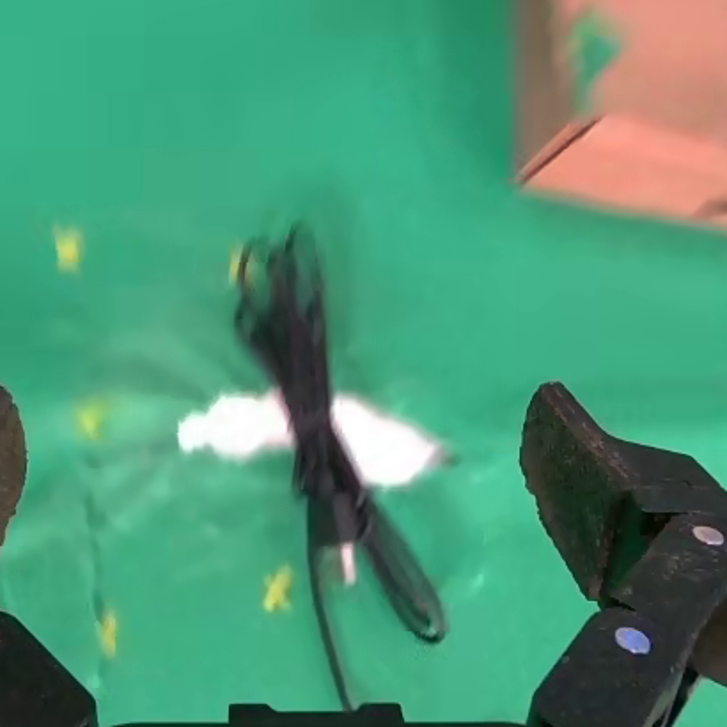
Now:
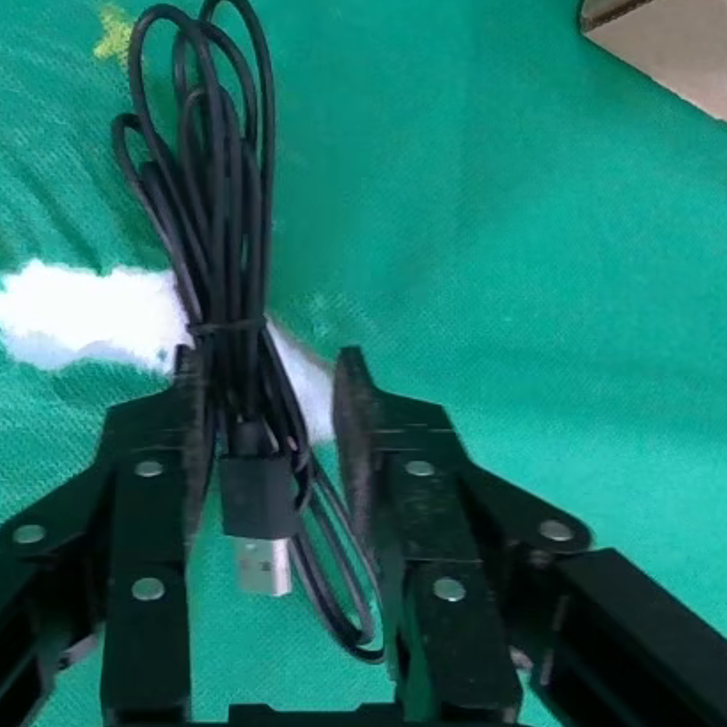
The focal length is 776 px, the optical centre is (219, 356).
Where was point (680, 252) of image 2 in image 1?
[636, 304]
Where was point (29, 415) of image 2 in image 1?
[234, 489]
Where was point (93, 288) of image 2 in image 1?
[256, 405]
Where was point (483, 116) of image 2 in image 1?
[470, 251]
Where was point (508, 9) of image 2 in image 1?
[469, 183]
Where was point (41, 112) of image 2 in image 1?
[208, 314]
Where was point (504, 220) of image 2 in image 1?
[502, 311]
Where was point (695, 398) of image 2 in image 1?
[680, 399]
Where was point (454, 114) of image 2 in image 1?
[451, 255]
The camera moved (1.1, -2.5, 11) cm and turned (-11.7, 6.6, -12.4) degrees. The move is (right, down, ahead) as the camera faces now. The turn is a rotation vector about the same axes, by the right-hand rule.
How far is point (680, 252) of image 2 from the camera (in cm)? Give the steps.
Match in image 1: (636, 304)
Lens distortion: small
Without the rotation = (636, 304) rotated by (11.7, -6.6, 12.4) degrees = (553, 229)
Shift in x = 553 - 680 = -127 px
Pixels from centre = 553 - 219 = 334 px
Depth = (focal length · move right - pixels from centre · move ahead) / shift = (776 · 1.1 - 334 · 11) / (-127) = (853.6 - 3674) / (-127) = -2820.4 / (-127) = 22.2 cm
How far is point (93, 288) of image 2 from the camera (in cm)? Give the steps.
Match in image 1: (256, 405)
Lens distortion: small
Without the rotation = (256, 405) rotated by (11.7, -6.6, 12.4) degrees = (173, 244)
Shift in x = 173 - 93 = 80 px
Pixels from centre = 173 - 219 = -46 px
Depth = (focal length · move right - pixels from centre · move ahead) / shift = (776 · 1.1 - (-46) · 11) / 80 = (853.6 - (-506)) / 80 = 1359.6 / 80 = 17.0 cm
